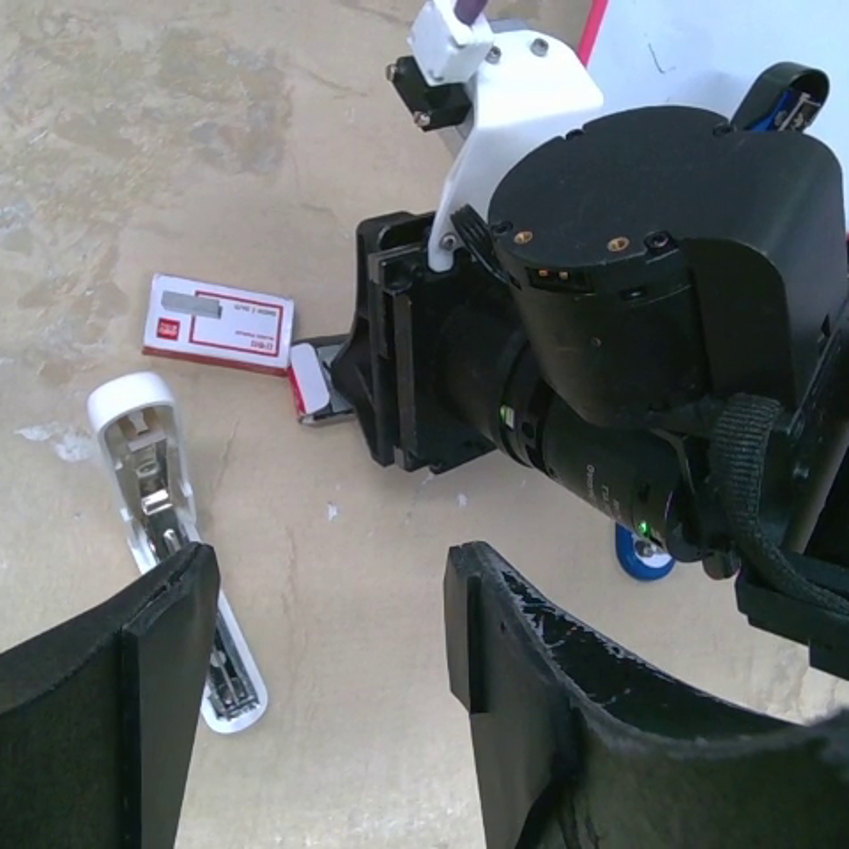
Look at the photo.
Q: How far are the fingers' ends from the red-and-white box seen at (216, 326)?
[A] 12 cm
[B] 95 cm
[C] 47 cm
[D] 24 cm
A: [D] 24 cm
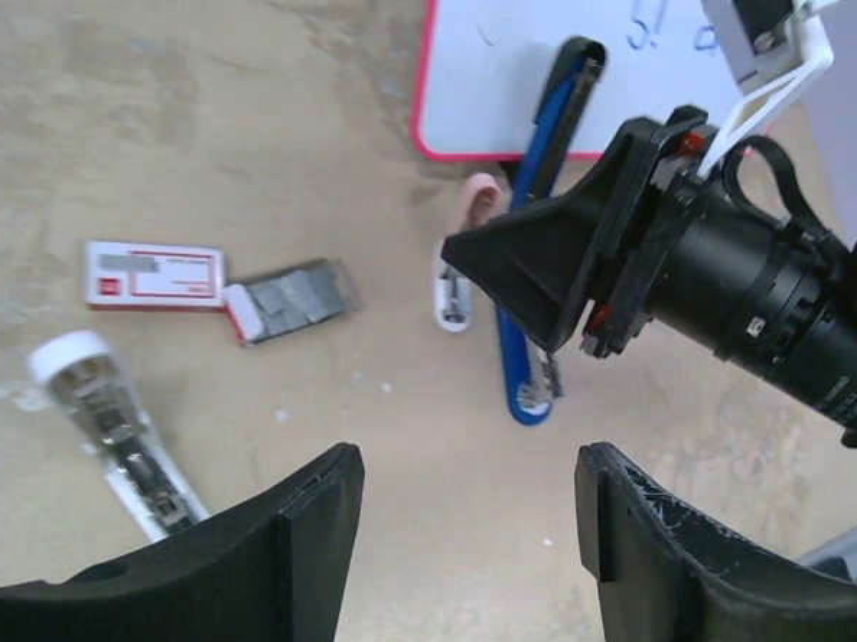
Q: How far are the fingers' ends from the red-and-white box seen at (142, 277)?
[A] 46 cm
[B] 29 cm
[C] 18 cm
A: [B] 29 cm
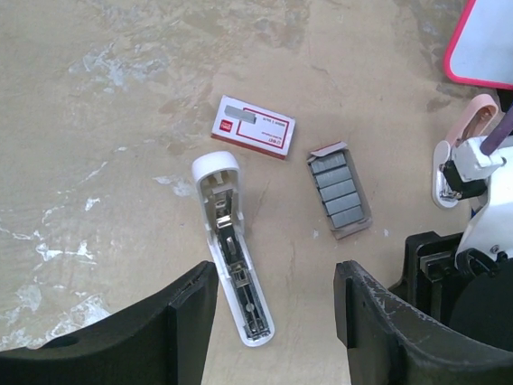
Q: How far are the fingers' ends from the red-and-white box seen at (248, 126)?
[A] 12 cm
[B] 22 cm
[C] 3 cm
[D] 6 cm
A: [B] 22 cm
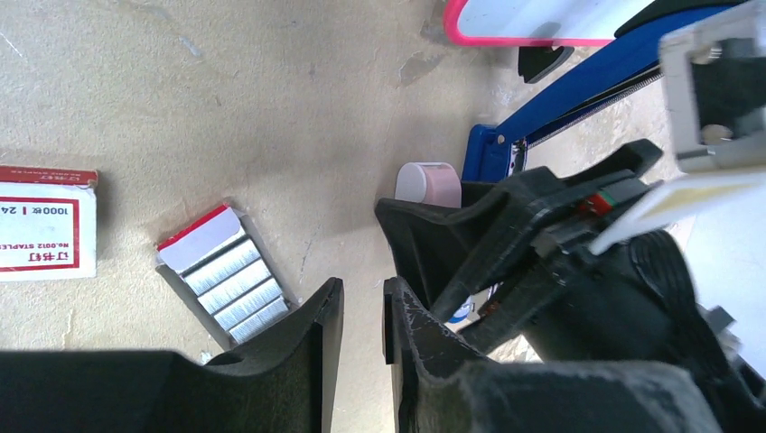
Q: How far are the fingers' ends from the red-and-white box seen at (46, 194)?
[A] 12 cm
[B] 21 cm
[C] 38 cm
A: [A] 12 cm
